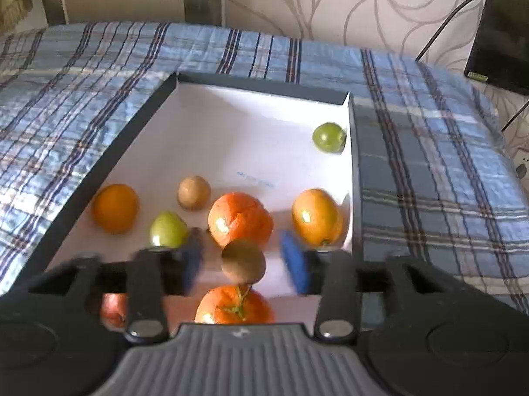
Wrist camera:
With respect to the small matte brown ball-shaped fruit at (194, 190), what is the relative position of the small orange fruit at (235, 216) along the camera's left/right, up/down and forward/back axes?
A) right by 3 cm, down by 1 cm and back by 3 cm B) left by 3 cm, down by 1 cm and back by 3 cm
A
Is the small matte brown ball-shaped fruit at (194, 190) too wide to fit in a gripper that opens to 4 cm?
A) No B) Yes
A
